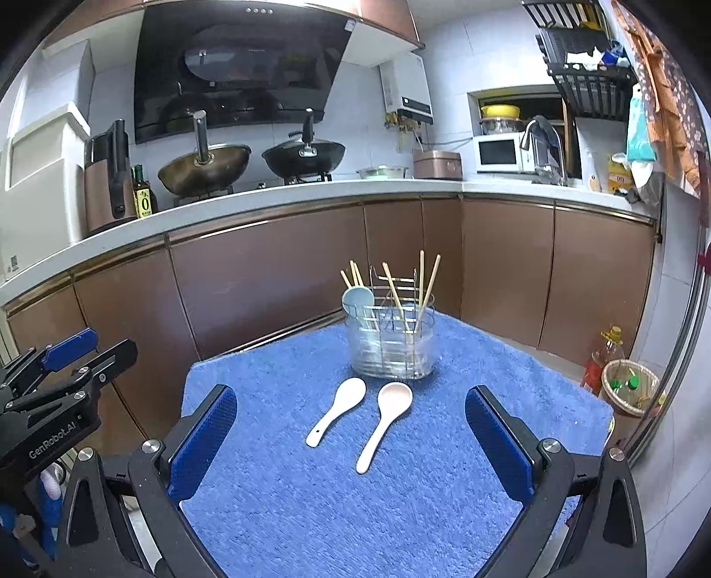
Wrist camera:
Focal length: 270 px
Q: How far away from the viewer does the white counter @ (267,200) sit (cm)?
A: The camera is 60.2cm from the white counter @ (267,200).
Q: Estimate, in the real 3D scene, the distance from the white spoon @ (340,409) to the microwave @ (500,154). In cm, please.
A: That's roughly 167.3cm.
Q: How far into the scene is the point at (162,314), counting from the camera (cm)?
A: Close to 51.8cm.
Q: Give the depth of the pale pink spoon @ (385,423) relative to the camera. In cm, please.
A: It's roughly 34.3cm from the lens.
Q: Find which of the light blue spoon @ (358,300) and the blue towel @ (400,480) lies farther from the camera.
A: The light blue spoon lies farther out.
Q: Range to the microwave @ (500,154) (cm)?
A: Estimated at 127.0cm.
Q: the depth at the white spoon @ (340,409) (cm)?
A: About 37.7cm.
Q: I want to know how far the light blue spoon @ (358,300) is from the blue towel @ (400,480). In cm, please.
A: Close to 26.3cm.
